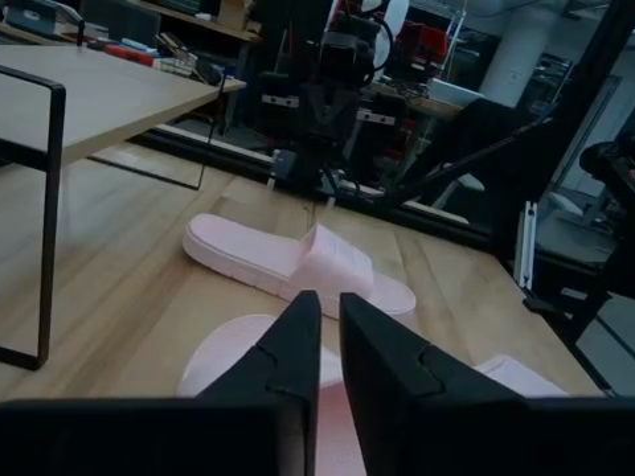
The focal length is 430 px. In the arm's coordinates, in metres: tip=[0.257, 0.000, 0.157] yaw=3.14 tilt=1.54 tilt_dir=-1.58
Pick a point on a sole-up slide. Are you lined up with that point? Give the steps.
Sole-up slide: at (281, 265)
Spot straight below the gripper: below the image
Gap right in the image ≈ 0.020 m
Gap up in the image ≈ 0.306 m
Image right, in the arm's axes = (cos(yaw), sin(yaw)) = (cos(3.14), sin(3.14)) = (-1.000, 0.002)
Image up, in the arm's axes = (-sin(yaw), cos(yaw)) = (-0.002, -1.000)
Move = gap right · image right + gap up · image up = 0.020 · (-1.000, 0.002) + 0.306 · (-0.002, -1.000) = (-0.021, -0.306) m
Goal = tip + move = (0.257, 0.000) + (-0.021, -0.306) = (0.236, -0.306) m
Distance to move = √((-0.021)² + (-0.306)²) = 0.307 m
Lined up (within 0.02 m)? 0.307 ≥ 0.02, so no
